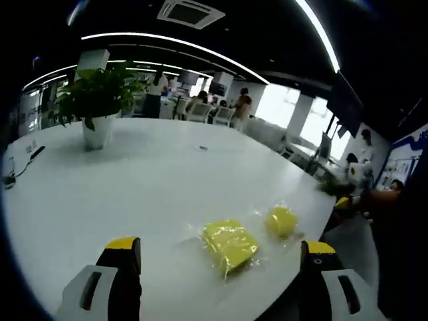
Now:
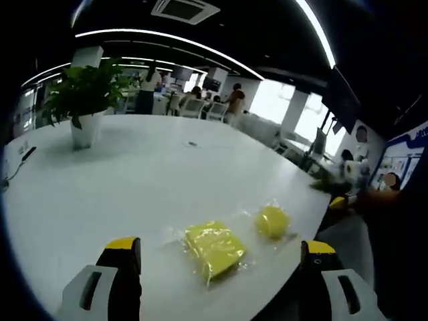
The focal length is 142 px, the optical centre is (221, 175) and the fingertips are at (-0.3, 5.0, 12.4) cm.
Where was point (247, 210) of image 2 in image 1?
[257, 210]
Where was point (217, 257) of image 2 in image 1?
[232, 253]
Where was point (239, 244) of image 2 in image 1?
[252, 241]
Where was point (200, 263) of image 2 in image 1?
[217, 258]
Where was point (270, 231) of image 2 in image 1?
[280, 230]
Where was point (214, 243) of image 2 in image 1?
[230, 240]
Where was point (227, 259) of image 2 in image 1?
[242, 254]
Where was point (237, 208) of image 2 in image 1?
[247, 208]
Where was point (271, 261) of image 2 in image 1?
[281, 258]
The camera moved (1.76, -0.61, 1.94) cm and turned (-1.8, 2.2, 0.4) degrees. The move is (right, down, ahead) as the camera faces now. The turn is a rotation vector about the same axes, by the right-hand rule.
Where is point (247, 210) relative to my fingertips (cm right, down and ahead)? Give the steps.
In image 1: (257, 210)
Lens distortion: small
With the camera's turn undone = (257, 210) rotated by (1.8, -2.2, -0.4) degrees = (251, 205)
Disparity in y = 205 − 210 = -5 px, too small to triangulate
Depth ≈ 35.4 cm
Right of the camera ≈ 6.7 cm
Down from the camera ≈ 8.9 cm
From the fingertips = (right, down, depth) − fingertips = (6.7, 8.9, 35.4) − (-0.3, 5.0, 12.4) = (7.0, 3.9, 23.0) cm
Between the fingers? no
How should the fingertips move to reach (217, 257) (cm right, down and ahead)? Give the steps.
In image 1: (232, 253)
Lens distortion: too large to triangulate
Depth ≈ 18.0 cm
Right of the camera ≈ -0.6 cm
Down from the camera ≈ 11.8 cm
From the fingertips = (right, down, depth) − fingertips = (-0.6, 11.8, 18.0) − (-0.3, 5.0, 12.4) = (-0.3, 6.8, 5.6) cm
Between the fingers? no
